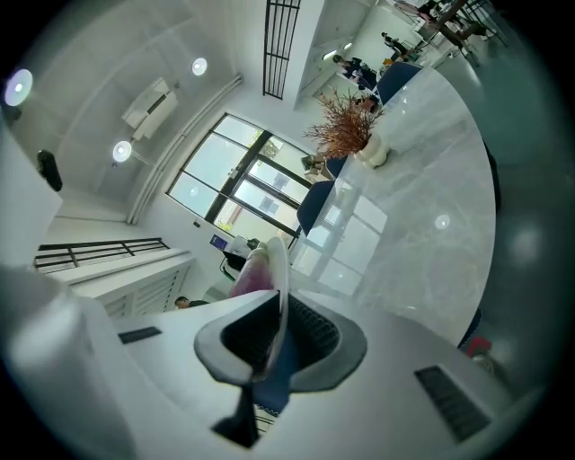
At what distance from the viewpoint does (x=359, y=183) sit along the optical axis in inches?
17.57

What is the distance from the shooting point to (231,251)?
3.033 metres

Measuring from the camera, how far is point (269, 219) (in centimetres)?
397.4

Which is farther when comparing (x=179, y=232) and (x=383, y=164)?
(x=179, y=232)

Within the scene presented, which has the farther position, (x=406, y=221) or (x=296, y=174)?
(x=296, y=174)

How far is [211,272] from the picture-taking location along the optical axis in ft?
11.139

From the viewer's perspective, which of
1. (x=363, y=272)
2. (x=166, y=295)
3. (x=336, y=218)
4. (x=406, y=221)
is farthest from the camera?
(x=166, y=295)

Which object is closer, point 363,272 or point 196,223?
point 363,272

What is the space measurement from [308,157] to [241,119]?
2.824m

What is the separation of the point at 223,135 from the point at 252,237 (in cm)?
356.0

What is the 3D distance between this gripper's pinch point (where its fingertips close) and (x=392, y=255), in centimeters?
20.5

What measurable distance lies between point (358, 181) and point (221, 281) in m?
3.976

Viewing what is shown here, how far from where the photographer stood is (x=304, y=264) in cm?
54.8

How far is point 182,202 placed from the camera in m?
3.580

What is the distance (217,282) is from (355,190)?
13.181 ft

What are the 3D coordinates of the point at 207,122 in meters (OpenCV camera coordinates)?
(-2.535, -3.354, 3.405)

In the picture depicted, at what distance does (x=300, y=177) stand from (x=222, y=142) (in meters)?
2.826

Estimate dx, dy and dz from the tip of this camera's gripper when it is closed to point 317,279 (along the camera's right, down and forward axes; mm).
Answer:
(103, 107, 276)

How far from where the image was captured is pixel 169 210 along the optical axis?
3.306m

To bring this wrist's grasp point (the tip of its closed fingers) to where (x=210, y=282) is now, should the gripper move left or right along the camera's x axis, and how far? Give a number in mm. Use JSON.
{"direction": "left", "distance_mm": 2089}

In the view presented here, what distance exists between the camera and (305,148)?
3.894 m

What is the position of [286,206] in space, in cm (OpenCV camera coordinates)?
(2.2, -60.1, 406.4)

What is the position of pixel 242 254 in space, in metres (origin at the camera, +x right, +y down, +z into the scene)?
(-0.989, 0.656, 2.990)

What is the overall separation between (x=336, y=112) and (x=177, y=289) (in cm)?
485.6

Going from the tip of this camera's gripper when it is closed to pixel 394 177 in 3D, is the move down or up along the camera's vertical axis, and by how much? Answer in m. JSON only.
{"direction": "up", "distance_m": 0.173}

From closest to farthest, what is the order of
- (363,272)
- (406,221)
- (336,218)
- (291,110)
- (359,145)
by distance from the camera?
(406,221)
(363,272)
(359,145)
(336,218)
(291,110)

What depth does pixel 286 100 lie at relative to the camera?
11.733ft
